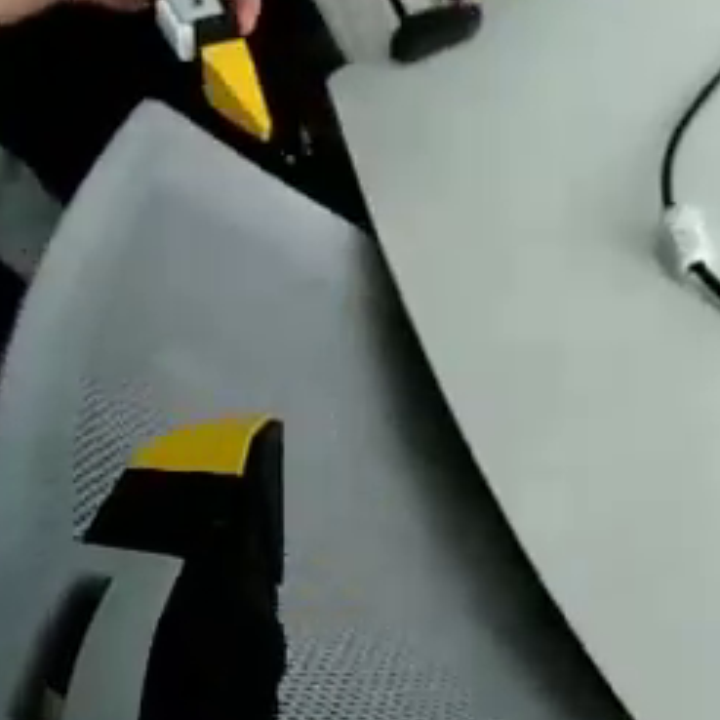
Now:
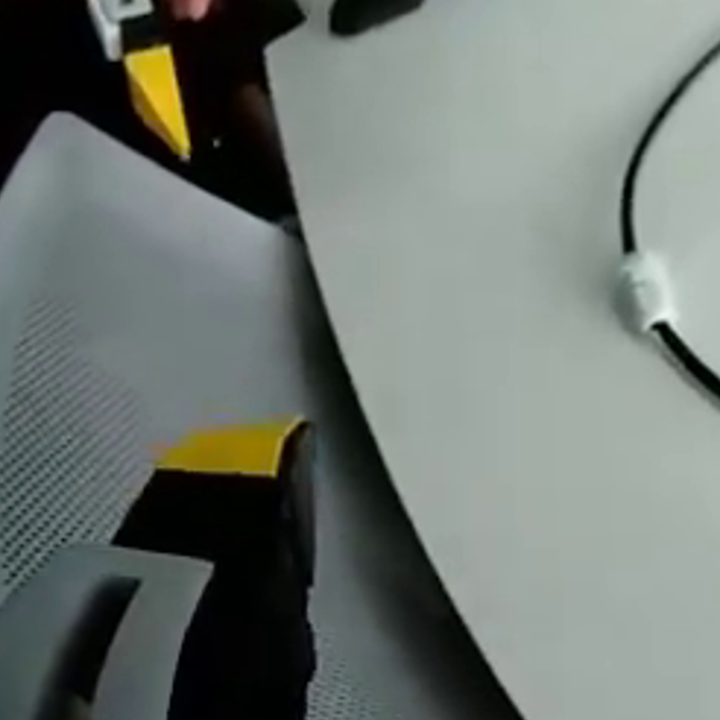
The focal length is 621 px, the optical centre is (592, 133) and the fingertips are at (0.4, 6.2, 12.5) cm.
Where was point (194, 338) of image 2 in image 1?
[272, 322]
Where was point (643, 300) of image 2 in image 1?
[682, 245]
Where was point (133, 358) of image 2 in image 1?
[204, 338]
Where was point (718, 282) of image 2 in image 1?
out of view
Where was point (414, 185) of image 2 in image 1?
[476, 183]
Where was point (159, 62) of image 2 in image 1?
[236, 53]
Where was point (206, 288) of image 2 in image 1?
[282, 278]
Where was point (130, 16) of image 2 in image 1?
[201, 16]
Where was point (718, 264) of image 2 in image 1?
out of view
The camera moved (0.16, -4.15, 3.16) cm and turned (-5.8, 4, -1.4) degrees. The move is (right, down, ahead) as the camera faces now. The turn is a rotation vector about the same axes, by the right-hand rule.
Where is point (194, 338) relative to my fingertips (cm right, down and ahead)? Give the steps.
In image 1: (272, 322)
Lens distortion: too large to triangulate
Depth ≈ 24.9 cm
Right of the camera ≈ -19.7 cm
Down from the camera ≈ 10.1 cm
Offset = (right, down, depth) - fingertips = (-19.7, 10.1, 24.9) - (0.4, 6.2, 12.5) = (-20.1, 3.9, 12.4) cm
Between the fingers? no
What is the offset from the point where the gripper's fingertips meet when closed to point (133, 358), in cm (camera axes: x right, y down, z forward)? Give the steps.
In image 1: (204, 338)
Lens distortion: too large to triangulate
Depth ≈ 20.7 cm
Right of the camera ≈ -20.5 cm
Down from the camera ≈ 10.1 cm
Offset = (right, down, depth) - fingertips = (-20.5, 10.1, 20.7) - (0.4, 6.2, 12.5) = (-20.9, 3.9, 8.2) cm
Between the fingers? no
